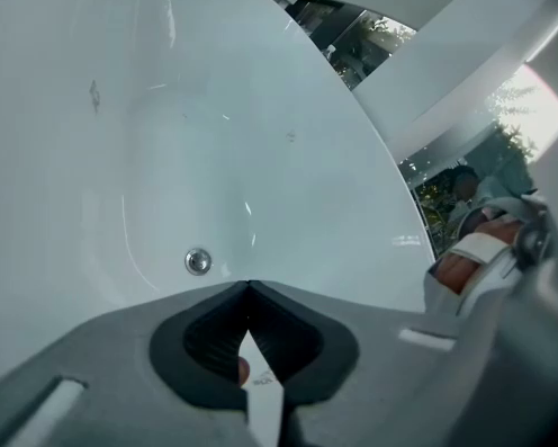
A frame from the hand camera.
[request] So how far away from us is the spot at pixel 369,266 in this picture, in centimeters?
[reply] 34.7 cm
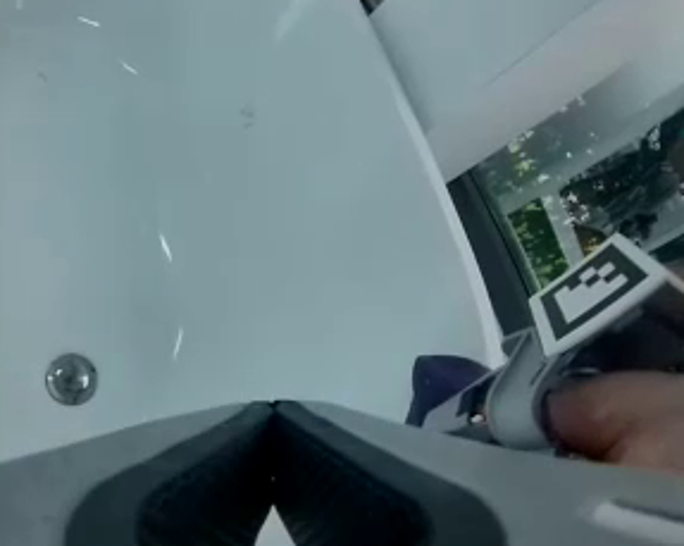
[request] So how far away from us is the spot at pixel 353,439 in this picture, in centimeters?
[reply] 8.7 cm
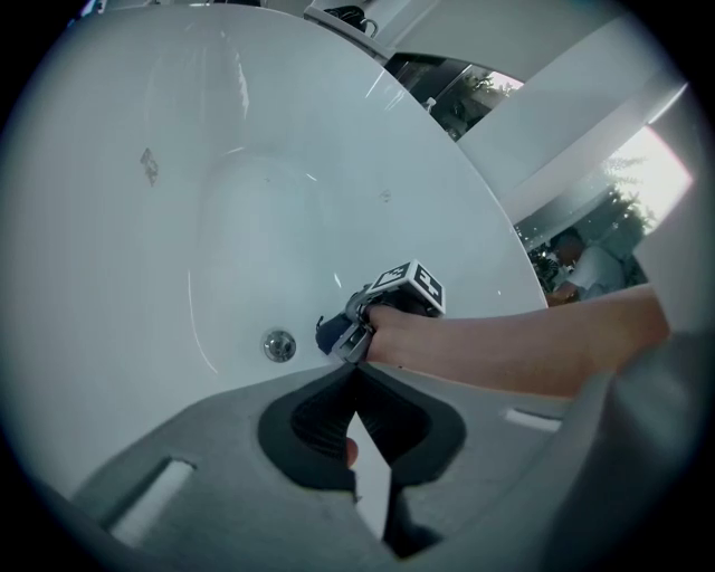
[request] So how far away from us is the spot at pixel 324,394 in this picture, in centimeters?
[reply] 7.3 cm
